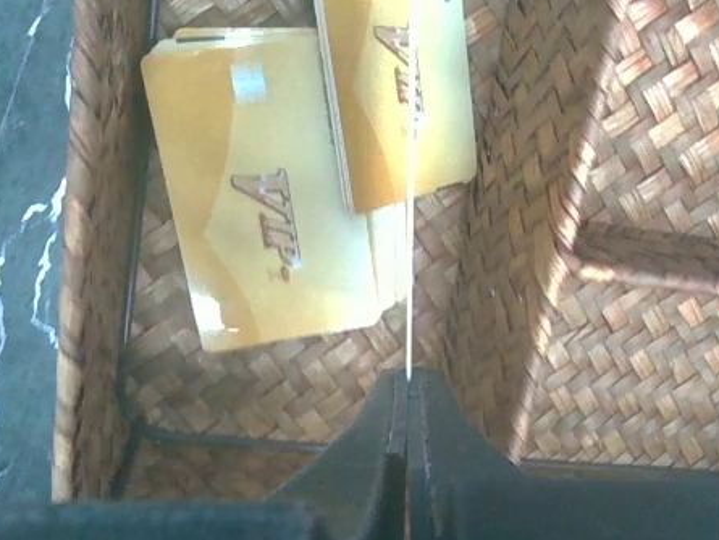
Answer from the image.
> Q: distance between the spot at x=399, y=55 and the spot at x=537, y=307? (in inches) No need to be exact. Answer in JSON.
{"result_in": 3}
> Camera distance of the spot at x=117, y=227? (in inches) No need to be exact. Answer in JSON.
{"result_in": 8}
> Check whether the spot at x=470, y=400 lies at a greater depth than the spot at x=537, y=307. Answer in JSON.
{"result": true}
> What is the depth value of the spot at x=451, y=109? (in inches) No need to be exact. Answer in JSON.
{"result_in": 8}
> Tell me how far into the scene the spot at x=399, y=55 sits, measured from the camera. (in inches) No need to be exact. Answer in JSON.
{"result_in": 8}
> In this image, which is closer: the spot at x=558, y=180 or the spot at x=433, y=78? Answer in JSON.
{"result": "spot at x=558, y=180"}
> In three-dimensional space, how far apart are the spot at x=470, y=400 and the spot at x=433, y=78? (in inches) No need to be exact. Answer in JSON.
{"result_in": 4}
